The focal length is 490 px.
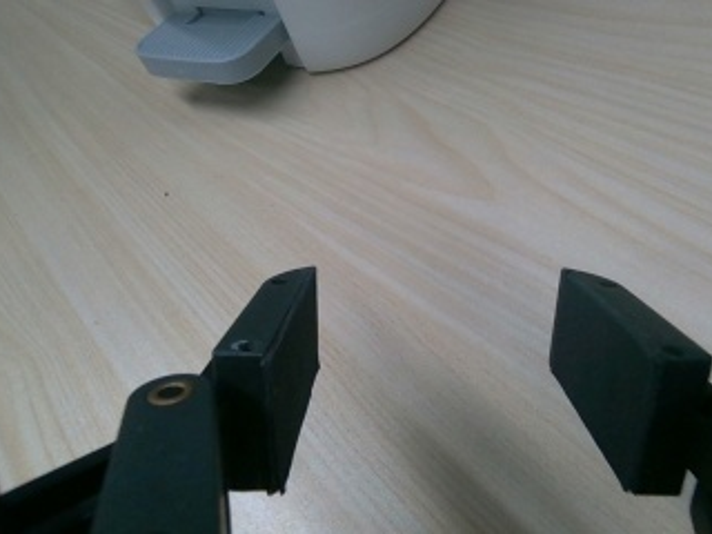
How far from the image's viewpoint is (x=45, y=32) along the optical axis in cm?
33.9

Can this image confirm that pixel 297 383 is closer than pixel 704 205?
Yes

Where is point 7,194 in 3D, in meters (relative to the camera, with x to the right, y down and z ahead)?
(-0.166, -0.034, 0.241)

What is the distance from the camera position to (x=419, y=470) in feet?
0.405

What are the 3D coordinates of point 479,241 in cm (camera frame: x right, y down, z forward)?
(4.1, -0.8, 15.7)

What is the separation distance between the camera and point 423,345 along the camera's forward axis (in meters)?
0.142

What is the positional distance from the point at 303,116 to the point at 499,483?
0.167m

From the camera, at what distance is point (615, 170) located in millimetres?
159

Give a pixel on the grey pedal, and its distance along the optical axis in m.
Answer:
(210, 47), 0.209 m

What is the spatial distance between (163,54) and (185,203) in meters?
0.069

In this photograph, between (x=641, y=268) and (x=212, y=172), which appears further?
(x=212, y=172)

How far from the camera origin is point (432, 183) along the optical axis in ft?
0.577

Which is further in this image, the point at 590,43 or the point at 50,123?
the point at 50,123

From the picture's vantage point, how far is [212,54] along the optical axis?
0.205 m

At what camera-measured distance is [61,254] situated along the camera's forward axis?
0.207 meters

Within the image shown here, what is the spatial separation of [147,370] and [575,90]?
187 millimetres

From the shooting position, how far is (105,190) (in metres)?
0.224

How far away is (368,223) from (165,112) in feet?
0.452
